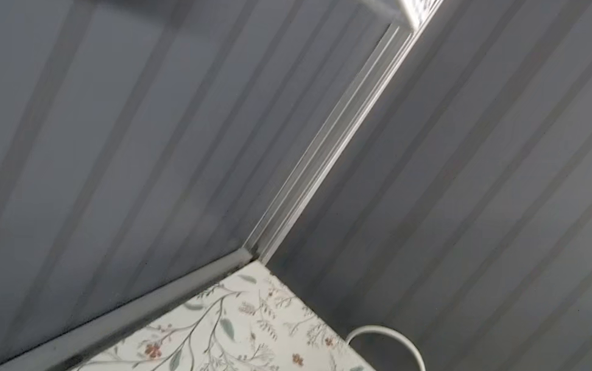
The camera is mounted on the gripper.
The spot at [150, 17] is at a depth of 249 millimetres.
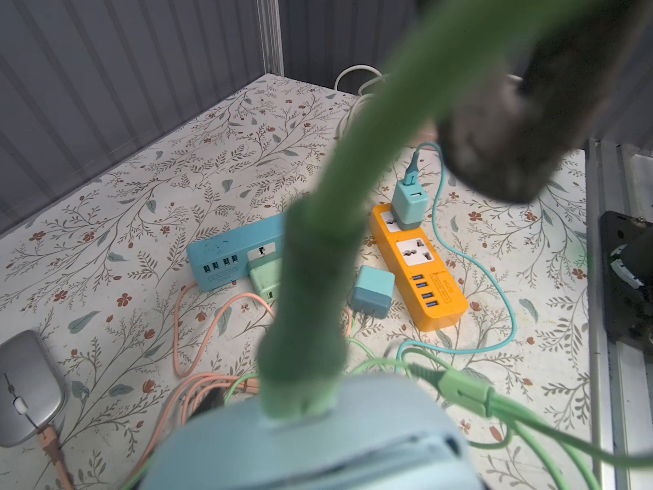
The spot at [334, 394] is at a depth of 47 millimetres.
